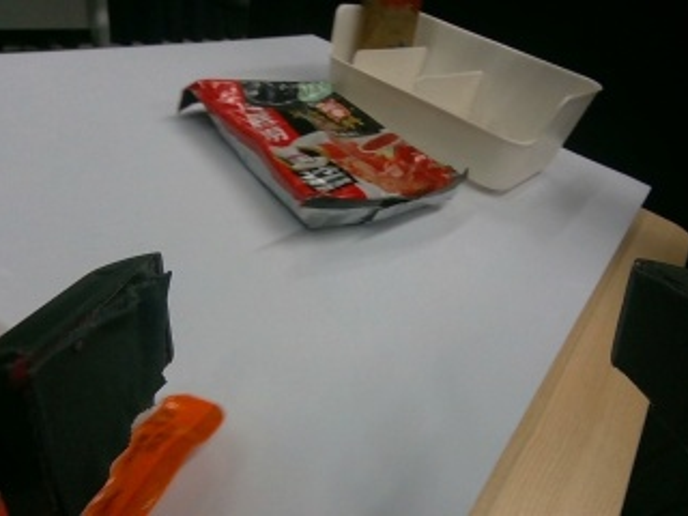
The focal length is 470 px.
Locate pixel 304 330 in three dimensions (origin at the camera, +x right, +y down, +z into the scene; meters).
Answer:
(-0.020, 0.036, 0.236)

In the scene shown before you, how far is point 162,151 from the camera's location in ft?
1.118

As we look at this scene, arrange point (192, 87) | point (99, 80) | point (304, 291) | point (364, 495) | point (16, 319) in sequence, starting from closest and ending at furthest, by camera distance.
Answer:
point (364, 495)
point (16, 319)
point (304, 291)
point (192, 87)
point (99, 80)

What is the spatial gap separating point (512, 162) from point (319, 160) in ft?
0.556

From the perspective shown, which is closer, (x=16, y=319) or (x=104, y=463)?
(x=104, y=463)

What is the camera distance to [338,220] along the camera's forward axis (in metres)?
0.295

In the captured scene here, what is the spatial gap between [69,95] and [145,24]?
2.299 meters

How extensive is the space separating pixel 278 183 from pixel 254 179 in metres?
0.047

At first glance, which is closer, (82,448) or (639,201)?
(82,448)

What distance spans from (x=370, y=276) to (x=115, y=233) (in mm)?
148

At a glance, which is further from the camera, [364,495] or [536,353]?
[536,353]

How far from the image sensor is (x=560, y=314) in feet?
0.964

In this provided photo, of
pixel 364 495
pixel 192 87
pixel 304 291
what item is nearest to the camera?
pixel 364 495

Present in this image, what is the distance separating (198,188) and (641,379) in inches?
11.26

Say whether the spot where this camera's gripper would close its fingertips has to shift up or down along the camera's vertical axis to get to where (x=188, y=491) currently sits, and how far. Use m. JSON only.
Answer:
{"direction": "down", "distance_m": 0.074}

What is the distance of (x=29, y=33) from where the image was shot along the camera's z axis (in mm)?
1558

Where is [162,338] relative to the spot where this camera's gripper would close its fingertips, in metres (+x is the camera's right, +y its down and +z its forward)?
(-0.042, 0.006, -0.034)

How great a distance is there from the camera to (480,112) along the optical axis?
504 millimetres

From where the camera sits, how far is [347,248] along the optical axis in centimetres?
29.9

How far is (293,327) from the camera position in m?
0.236

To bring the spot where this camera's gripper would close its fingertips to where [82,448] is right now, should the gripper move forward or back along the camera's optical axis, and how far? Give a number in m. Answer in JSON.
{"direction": "back", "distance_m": 0.052}

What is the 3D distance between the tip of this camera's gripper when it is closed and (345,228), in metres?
0.204

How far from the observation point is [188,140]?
0.363 meters

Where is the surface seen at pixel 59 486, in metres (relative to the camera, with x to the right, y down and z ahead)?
(-0.035, 0.028, 0.057)

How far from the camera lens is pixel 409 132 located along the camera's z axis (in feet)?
1.395

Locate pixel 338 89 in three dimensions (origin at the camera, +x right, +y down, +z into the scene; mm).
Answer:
(-5, -166, 459)

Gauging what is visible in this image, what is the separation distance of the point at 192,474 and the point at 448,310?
0.163 meters
